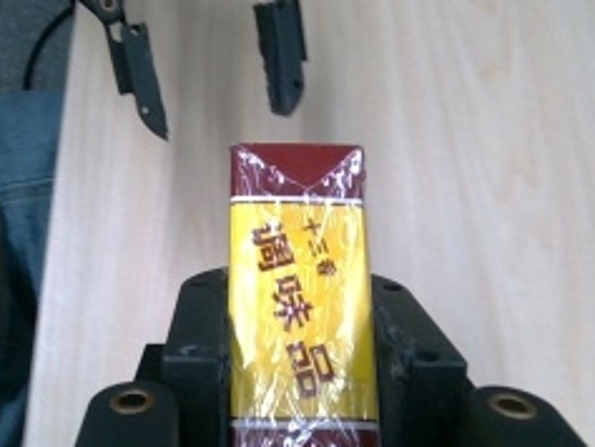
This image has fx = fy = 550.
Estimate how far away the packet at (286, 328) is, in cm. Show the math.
Physical size ~ 2.1 cm
Edges: (234, 329), (370, 328)
Apparent size = sqrt((370 - 234)**2 + (329 - 328)**2) = 136 px
Depth = focal length * physical size / apparent size = 550 * 2.1 / 136 = 8.5 cm
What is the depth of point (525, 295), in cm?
27.7
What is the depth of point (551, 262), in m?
0.284
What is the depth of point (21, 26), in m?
1.083
